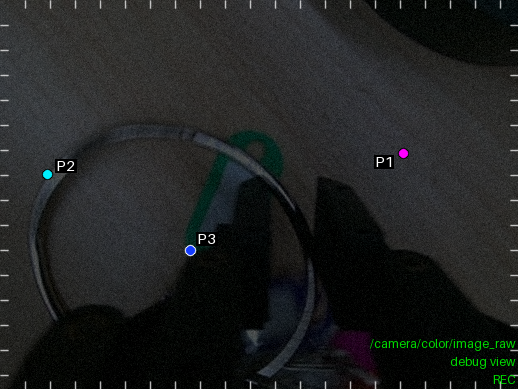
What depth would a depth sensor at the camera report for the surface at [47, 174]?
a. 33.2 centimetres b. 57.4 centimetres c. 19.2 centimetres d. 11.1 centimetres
d
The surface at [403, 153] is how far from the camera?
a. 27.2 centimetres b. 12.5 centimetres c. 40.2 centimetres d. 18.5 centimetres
b
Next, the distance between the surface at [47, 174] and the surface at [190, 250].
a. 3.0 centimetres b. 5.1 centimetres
b
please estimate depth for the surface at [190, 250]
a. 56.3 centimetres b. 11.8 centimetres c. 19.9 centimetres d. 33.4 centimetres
b
